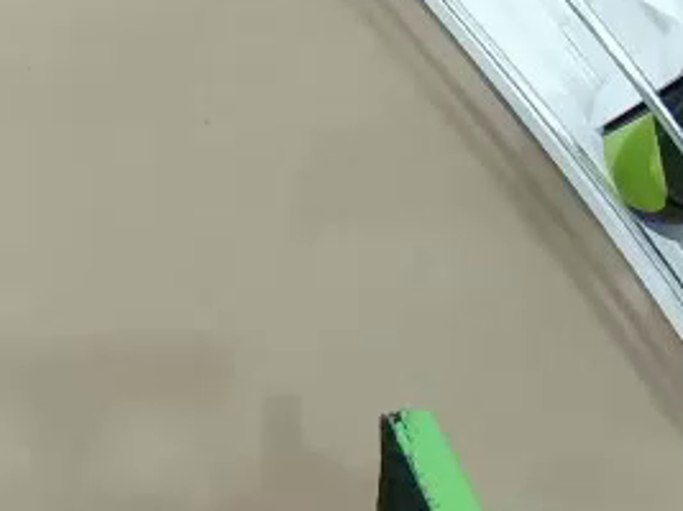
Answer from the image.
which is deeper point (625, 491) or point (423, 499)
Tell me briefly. Point (625, 491) sits farther back.
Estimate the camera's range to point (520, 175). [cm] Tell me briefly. Approximately 26.0cm.
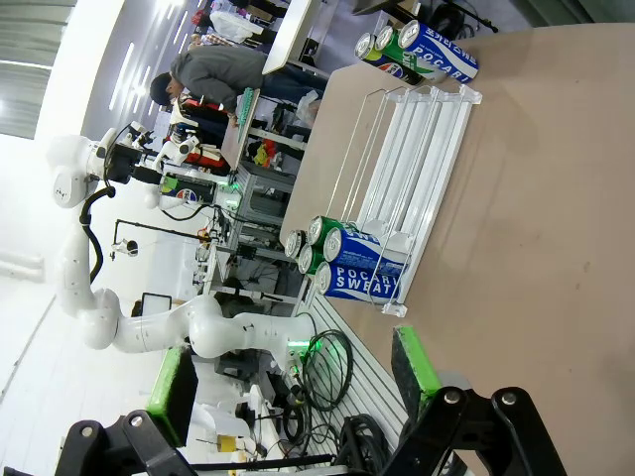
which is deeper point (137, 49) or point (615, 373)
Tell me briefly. Point (137, 49) sits farther back.
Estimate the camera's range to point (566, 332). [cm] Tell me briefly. Approximately 31.6cm.
